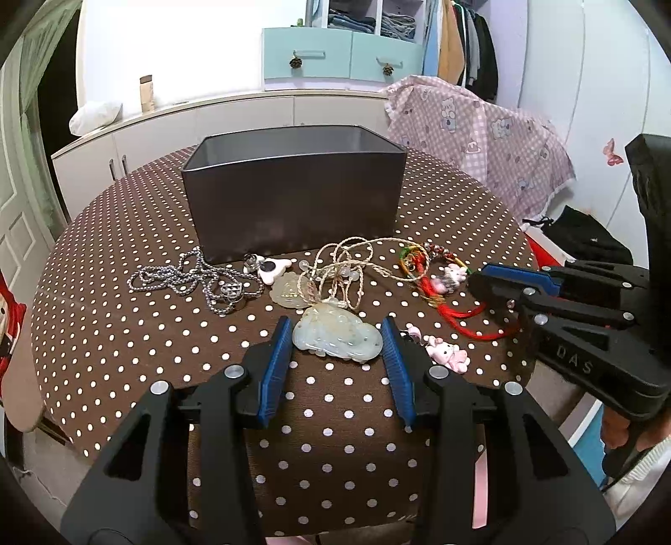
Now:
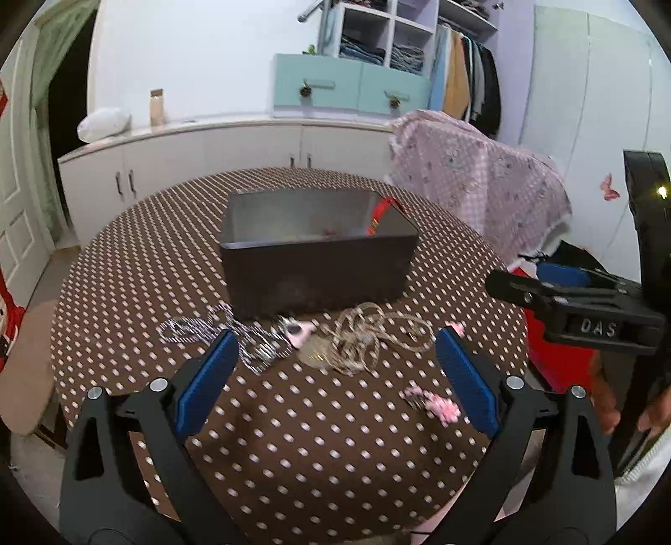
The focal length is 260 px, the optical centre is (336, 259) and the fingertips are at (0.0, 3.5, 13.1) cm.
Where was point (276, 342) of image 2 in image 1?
[247, 281]
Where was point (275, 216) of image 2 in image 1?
[251, 149]
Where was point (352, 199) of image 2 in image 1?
[334, 133]
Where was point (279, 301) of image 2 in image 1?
[253, 238]
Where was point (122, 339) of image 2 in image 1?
[94, 295]
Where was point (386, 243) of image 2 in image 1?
[369, 158]
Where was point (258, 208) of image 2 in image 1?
[233, 141]
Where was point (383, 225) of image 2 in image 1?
[367, 148]
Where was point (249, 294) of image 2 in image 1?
[218, 229]
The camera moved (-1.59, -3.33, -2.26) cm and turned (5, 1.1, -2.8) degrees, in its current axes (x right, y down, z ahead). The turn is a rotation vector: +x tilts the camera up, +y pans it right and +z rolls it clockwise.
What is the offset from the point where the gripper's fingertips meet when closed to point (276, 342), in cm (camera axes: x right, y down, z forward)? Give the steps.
Same point in image 1: (247, 281)
Lens distortion: too large to triangulate
Estimated depth ~ 17.0 cm
Right of the camera ~ -4.2 cm
Down from the camera ~ 5.7 cm
From the fingertips = (right, down, depth) - fingertips = (-4.2, 5.7, 17.0) - (0.0, 3.5, 13.1) = (-4.2, 2.2, 3.9) cm
Is that point where the fingertips would close? no
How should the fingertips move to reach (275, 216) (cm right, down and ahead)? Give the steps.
Same point in image 1: (251, 149)
Lens distortion: too large to triangulate
Estimated depth ~ 23.7 cm
Right of the camera ~ -5.7 cm
Down from the camera ~ -4.0 cm
From the fingertips = (right, down, depth) - fingertips = (-5.7, -4.0, 23.7) - (0.0, 3.5, 13.1) = (-5.7, -7.5, 10.6) cm
Is that point where the fingertips would close? no
